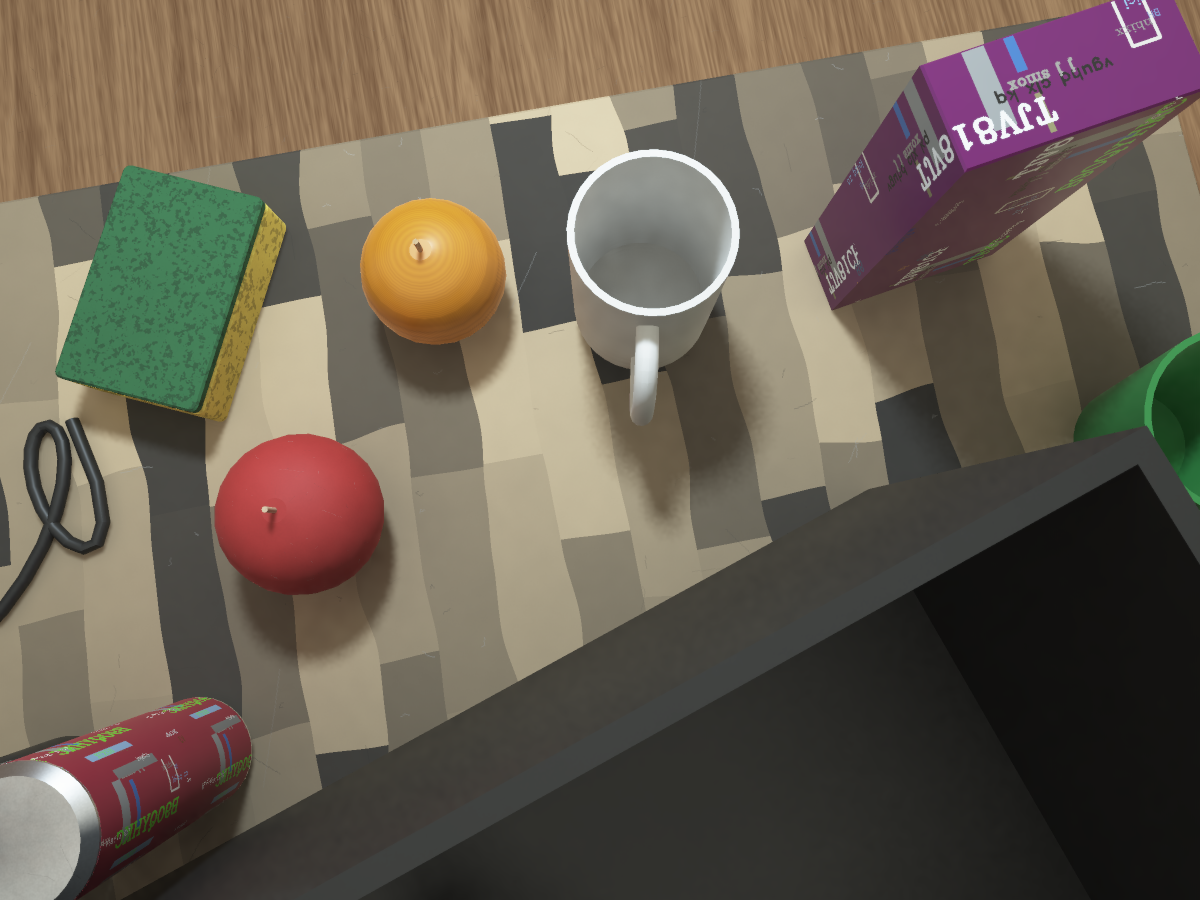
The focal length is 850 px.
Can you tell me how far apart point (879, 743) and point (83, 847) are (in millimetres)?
333

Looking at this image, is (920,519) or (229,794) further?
(229,794)

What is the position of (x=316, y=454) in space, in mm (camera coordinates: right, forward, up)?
(-125, 374, -2)

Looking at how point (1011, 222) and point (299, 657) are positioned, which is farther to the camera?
point (299, 657)

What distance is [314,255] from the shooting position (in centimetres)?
44.4

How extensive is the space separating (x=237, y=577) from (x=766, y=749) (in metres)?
0.274

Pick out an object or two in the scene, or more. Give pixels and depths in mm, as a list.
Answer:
- box (1000,143): 279 mm

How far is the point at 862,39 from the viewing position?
110.4 cm

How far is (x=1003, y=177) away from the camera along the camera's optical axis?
0.989ft

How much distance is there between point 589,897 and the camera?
1.324 ft

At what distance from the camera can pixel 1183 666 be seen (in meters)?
0.235

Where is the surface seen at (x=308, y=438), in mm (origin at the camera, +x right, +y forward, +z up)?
(-132, 384, 5)

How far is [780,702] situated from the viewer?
0.414 meters

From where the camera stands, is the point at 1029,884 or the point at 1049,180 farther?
the point at 1029,884

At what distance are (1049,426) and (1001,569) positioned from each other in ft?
0.509

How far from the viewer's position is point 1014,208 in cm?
35.6

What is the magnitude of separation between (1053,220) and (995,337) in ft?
0.234

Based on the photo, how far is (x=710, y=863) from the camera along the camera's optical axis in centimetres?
40.5
